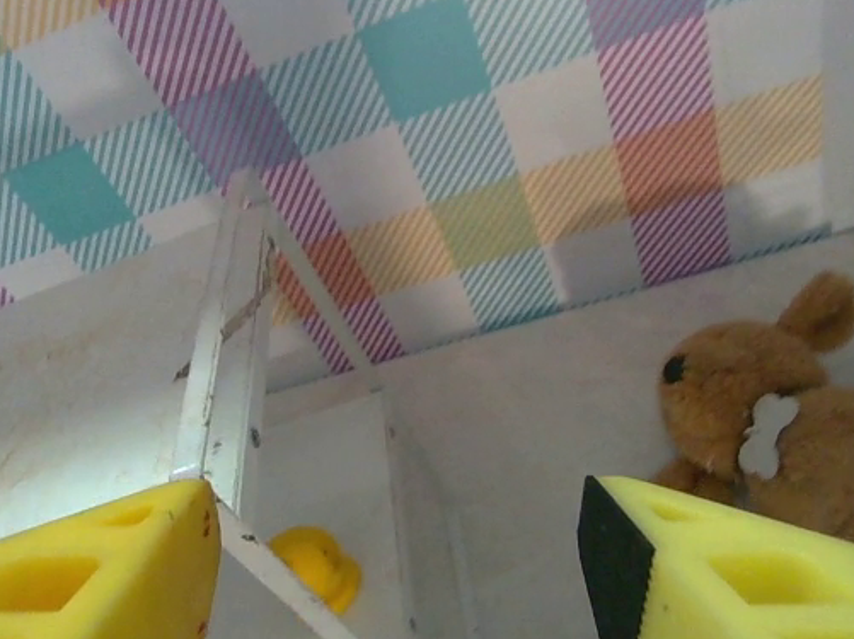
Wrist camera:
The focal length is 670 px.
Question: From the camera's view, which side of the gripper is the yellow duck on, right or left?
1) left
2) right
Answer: 1

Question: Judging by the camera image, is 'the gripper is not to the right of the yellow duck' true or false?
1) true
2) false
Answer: 2

